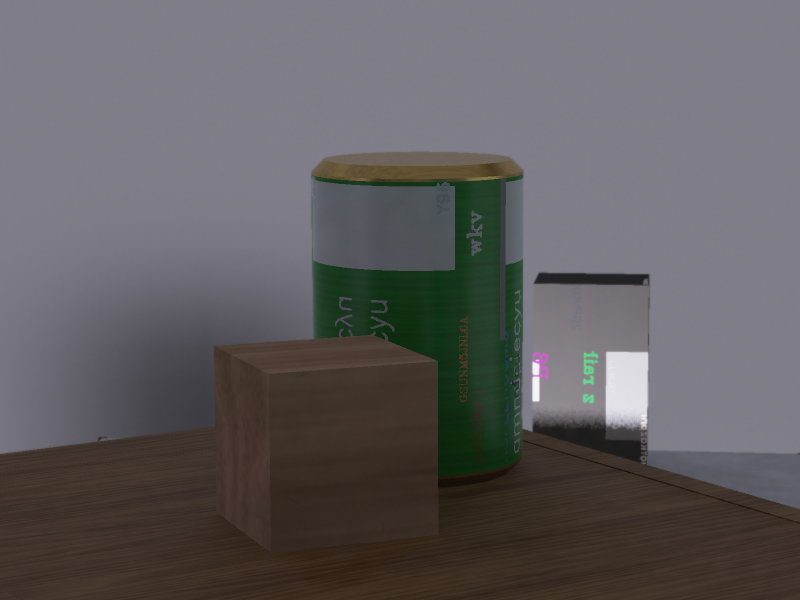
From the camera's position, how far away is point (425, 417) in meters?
0.643

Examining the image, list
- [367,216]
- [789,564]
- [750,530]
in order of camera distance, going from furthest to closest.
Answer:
[367,216] → [750,530] → [789,564]

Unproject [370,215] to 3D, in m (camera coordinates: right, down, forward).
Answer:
(-0.010, -0.028, 0.698)

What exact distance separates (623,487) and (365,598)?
0.157 meters

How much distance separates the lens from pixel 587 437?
5.730 feet

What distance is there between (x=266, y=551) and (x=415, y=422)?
6.0 cm

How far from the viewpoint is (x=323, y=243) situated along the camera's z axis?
0.715m

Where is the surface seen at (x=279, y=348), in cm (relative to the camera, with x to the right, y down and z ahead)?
(-3.8, 1.5, 66.6)

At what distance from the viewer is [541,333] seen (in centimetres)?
173.9

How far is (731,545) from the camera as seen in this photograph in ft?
2.088

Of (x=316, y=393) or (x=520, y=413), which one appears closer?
(x=316, y=393)

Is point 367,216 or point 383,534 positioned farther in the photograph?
point 367,216

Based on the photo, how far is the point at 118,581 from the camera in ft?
1.968

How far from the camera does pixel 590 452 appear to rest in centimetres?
76.5

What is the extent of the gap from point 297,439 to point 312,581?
1.92 inches

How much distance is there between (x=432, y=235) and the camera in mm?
696

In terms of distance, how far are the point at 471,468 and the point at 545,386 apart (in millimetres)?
1038
